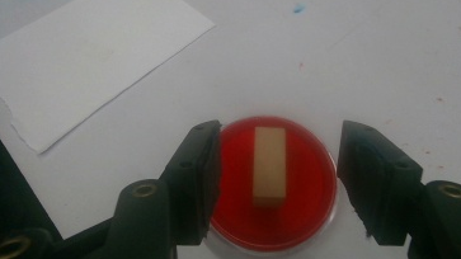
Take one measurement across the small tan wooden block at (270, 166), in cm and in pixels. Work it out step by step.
True size ~ 1.5 cm
Edge pixels: (253, 166), (286, 166)
Size in the image = 286 - 253 = 33 px
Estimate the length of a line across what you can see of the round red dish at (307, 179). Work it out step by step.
True size ~ 7.3 cm
Edge pixels: (268, 251), (284, 120)
Size in the image = sqrt((284 - 268)**2 + (251 - 120)**2) = 132 px
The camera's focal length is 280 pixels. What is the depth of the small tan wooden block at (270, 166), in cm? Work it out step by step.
Depth = focal length * true size / size in the image = 280 * 1.5 / 33 = 12.7 cm
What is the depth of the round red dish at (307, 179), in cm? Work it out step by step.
Depth = focal length * true size / size in the image = 280 * 7.3 / 132 = 15.5 cm
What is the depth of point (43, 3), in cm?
22.5
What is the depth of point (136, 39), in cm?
21.1
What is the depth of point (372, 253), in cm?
14.8
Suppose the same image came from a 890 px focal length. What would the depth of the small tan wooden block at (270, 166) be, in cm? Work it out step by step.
Depth = focal length * true size / size in the image = 890 * 1.5 / 33 = 40.5 cm
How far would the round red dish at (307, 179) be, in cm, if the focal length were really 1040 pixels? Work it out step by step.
Depth = focal length * true size / size in the image = 1040 * 7.3 / 132 = 57.5 cm
